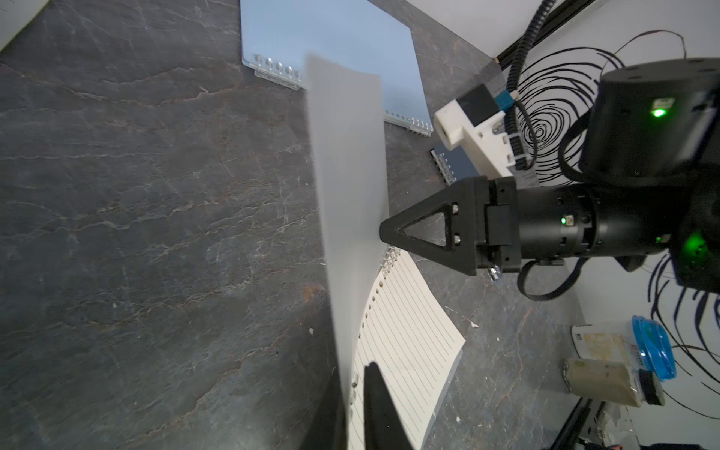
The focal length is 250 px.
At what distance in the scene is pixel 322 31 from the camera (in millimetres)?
298

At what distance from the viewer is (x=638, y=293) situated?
1.718 ft

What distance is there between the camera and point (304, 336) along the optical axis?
0.659 ft

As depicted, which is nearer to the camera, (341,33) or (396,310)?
(396,310)

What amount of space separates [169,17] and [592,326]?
728mm

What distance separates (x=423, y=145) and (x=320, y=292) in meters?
0.26

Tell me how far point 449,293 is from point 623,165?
200 mm

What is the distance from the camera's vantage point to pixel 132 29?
0.610 feet

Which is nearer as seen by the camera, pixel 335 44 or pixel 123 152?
pixel 123 152

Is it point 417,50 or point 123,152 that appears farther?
point 417,50

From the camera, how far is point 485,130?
215 mm

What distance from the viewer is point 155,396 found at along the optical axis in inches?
5.69

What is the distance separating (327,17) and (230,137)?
0.698 ft

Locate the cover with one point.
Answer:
[346, 175]

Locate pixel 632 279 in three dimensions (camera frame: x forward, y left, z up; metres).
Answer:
(0.528, -0.578, -0.102)

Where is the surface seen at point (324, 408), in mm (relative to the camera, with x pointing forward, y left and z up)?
(70, 9, -47)

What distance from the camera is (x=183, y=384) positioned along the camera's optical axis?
15.3cm

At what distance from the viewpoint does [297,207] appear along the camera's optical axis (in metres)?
0.23
